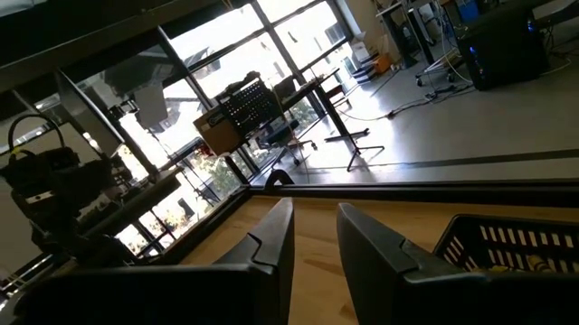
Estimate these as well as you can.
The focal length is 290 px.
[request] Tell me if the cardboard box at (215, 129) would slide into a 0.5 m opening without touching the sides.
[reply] Yes.
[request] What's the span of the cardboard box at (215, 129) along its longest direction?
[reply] 0.39 m.
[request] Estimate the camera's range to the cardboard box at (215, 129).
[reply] 2.50 m.
